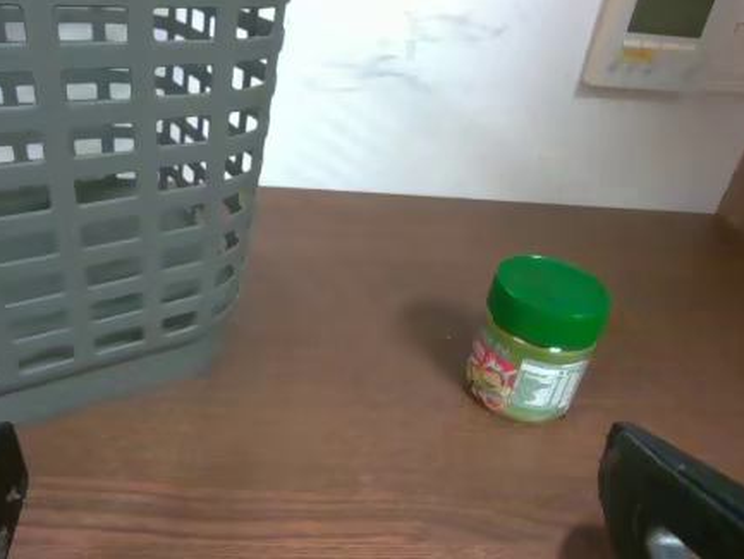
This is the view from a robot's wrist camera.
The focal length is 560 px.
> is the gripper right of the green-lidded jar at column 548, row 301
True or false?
False.
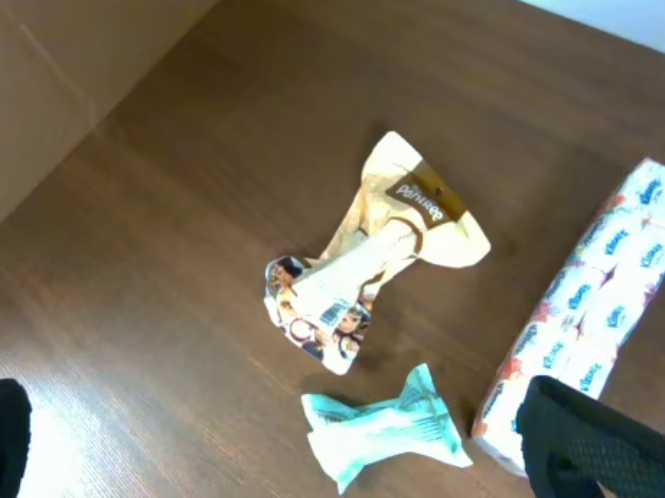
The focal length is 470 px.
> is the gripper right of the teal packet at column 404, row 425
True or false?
False.
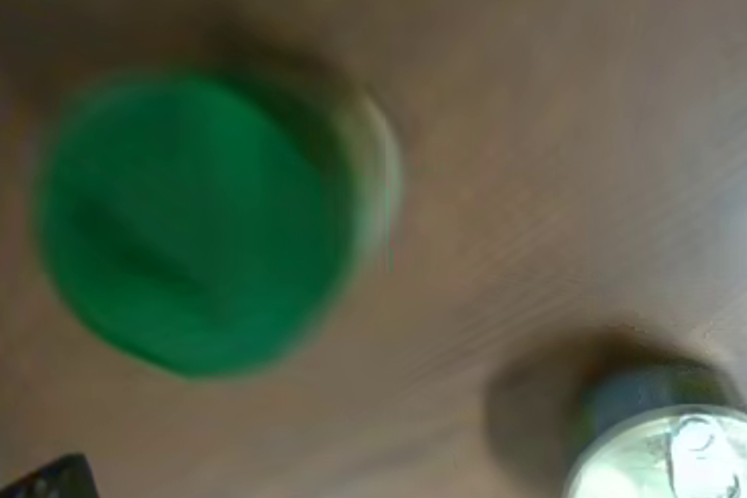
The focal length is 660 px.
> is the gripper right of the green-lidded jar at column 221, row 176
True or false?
True.
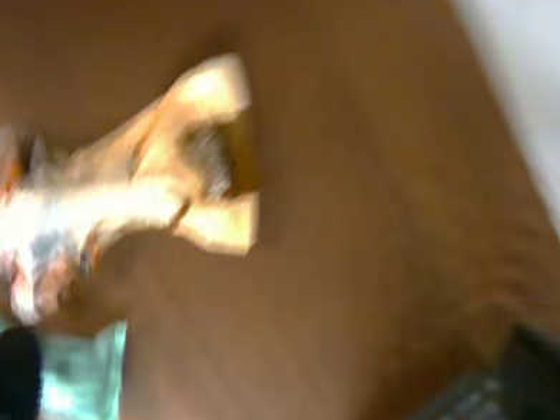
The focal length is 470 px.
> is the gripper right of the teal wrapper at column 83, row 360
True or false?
True.
